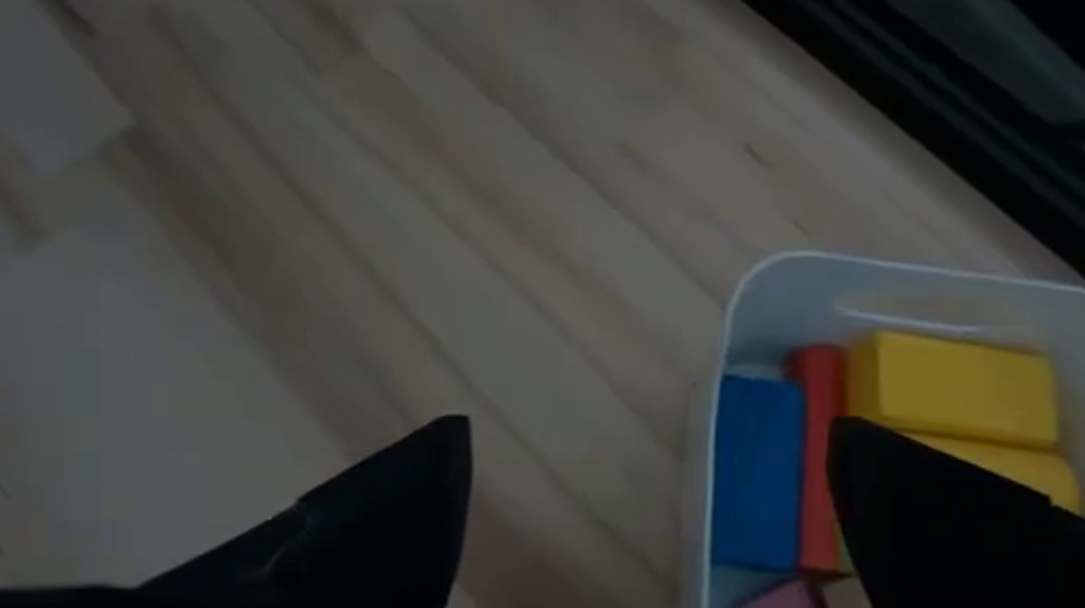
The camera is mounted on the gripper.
will need to grip the yellow block at pixel (939,387), how wide is it
Round it. Tell me briefly. Around 3 cm across.
Tell me the actual length of the yellow block at pixel (939,387). Round it. Tell me briefly. Around 6 cm, longest side.
